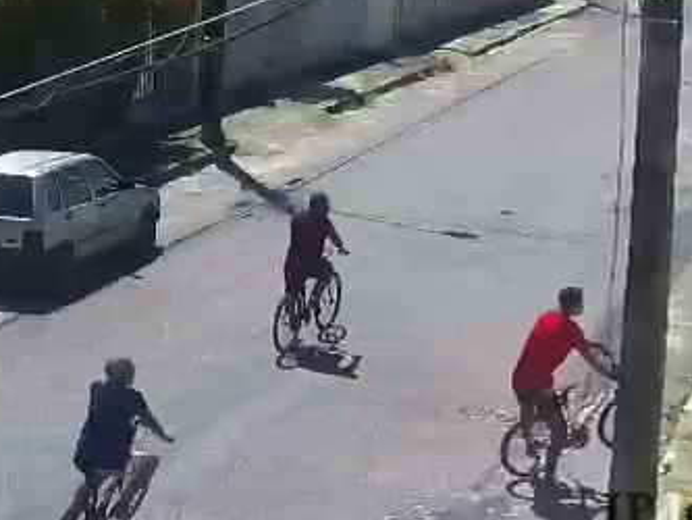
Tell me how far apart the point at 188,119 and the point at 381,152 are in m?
3.20

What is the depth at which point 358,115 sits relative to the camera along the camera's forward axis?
30.3 metres

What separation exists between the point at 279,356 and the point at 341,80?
18.0 m

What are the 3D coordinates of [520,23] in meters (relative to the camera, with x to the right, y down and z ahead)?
(4.01, -5.42, 43.67)

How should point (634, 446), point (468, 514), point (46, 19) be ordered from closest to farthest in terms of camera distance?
point (634, 446) < point (468, 514) < point (46, 19)

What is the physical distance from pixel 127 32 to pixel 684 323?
32.5 ft

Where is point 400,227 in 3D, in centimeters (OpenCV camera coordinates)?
(63, -37, 2207)

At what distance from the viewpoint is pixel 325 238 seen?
55.0 ft

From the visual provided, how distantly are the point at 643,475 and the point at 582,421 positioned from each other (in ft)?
14.9

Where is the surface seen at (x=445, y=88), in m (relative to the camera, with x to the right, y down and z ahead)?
(1.77, -3.05, 33.86)

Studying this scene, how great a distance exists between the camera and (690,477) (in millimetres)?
13349

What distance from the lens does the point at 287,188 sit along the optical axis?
2420 cm

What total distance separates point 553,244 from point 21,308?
6.66 meters

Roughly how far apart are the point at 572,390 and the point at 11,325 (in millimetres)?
5266

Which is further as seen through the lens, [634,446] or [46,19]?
[46,19]

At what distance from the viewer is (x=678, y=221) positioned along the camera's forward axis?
23.5 meters

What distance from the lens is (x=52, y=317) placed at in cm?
1741

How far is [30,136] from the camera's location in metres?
24.9

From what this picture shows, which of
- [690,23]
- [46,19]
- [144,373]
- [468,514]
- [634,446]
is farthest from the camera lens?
[690,23]

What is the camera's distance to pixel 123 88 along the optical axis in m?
27.0

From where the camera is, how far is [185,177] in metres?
24.6

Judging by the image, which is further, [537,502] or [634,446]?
[537,502]

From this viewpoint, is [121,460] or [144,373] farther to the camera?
[144,373]
